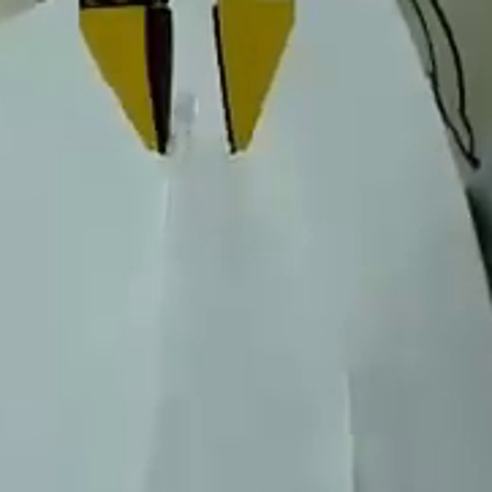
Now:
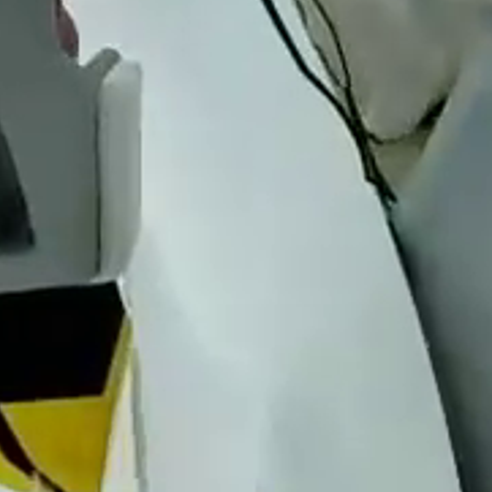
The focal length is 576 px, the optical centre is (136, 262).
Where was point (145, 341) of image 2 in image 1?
[233, 283]
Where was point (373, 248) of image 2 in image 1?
[448, 210]
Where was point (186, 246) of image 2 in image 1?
[280, 202]
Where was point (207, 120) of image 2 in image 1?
[309, 95]
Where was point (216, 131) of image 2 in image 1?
[316, 105]
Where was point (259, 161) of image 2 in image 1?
[354, 135]
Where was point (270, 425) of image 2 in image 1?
[343, 370]
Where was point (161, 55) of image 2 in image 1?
hidden
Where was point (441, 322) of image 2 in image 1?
out of view
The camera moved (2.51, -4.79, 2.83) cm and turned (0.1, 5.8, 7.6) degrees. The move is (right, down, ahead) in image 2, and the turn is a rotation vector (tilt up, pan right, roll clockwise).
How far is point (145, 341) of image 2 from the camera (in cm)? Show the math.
Match in image 1: (233, 283)
Lens distortion: small
Corrected for the turn = (233, 283) rotated by (-0.1, -5.8, -7.6) degrees = (176, 275)
Disparity in y = 275 - 341 = -66 px
Pixels from centre = 275 - 262 = 13 px
Depth = (focal length · move down - pixels from centre · move ahead) / disparity = (576 · (-4.79) - 13 · 2.83) / (-66) = (-2759.04 - 36.79) / (-66) = -2795.83 / (-66) = 42.4 cm
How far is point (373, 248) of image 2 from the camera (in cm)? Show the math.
Match in image 1: (448, 210)
Lens distortion: too large to triangulate
Estimated depth ≈ 37.3 cm
